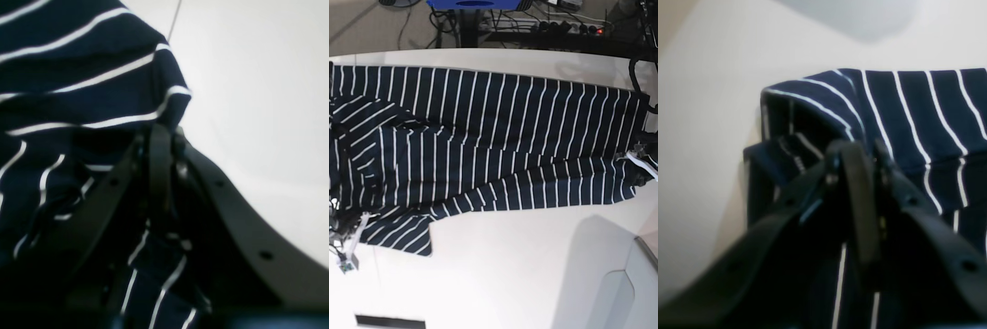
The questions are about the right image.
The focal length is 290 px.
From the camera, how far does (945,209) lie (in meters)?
0.181

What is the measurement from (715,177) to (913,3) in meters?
0.205

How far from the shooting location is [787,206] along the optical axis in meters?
0.086

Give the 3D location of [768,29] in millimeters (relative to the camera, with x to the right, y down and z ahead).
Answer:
(-40, -104, 229)

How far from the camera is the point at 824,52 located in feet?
0.732

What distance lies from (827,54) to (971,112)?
118 millimetres

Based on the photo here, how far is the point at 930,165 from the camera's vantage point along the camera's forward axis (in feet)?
0.591

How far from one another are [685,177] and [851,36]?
0.161 metres

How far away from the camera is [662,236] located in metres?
0.200

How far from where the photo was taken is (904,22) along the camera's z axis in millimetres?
227

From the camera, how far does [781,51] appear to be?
0.225 metres

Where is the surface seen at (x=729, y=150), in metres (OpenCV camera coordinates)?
(-0.064, -0.010, 0.209)

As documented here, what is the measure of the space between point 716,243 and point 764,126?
8.4cm

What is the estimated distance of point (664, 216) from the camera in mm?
203

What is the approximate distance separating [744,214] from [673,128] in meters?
0.080

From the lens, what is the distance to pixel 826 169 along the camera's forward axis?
10.4 cm

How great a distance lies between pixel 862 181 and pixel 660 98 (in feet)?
0.609

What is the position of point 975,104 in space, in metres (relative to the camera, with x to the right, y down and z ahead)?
(0.117, -0.046, 0.208)
